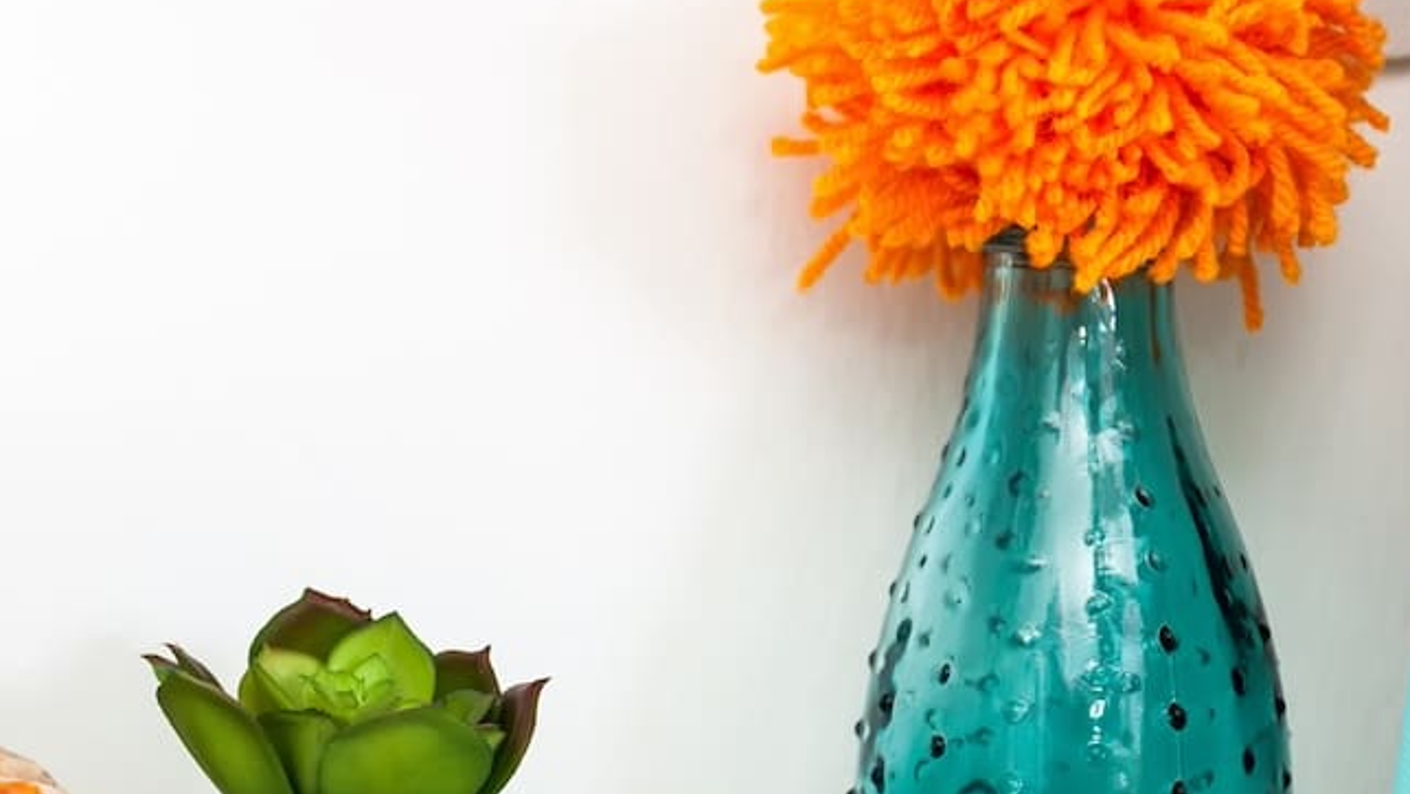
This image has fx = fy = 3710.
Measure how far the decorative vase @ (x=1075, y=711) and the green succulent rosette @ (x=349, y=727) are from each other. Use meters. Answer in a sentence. Measured point to point, the decorative vase @ (x=1075, y=711) and the green succulent rosette @ (x=349, y=727) are 0.173 m apart.
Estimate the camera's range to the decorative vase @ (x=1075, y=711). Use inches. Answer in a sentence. From where the picture was taken, the decorative vase @ (x=1075, y=711) is about 34.2 in away.
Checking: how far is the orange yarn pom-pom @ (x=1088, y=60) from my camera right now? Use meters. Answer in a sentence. In camera coordinates, the orange yarn pom-pom @ (x=1088, y=60) has a depth of 0.845 m.
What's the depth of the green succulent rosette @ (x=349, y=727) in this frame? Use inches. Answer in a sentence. In camera coordinates, the green succulent rosette @ (x=349, y=727) has a depth of 33.0 in.
